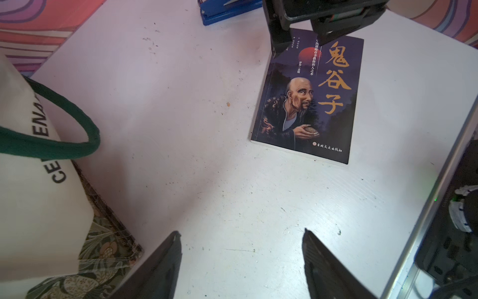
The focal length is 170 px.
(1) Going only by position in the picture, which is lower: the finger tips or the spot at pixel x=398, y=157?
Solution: the finger tips
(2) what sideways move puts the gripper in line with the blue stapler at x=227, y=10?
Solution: left: 0.023 m
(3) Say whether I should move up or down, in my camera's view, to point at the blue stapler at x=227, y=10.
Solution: up
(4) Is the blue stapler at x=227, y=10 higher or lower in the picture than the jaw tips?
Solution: higher
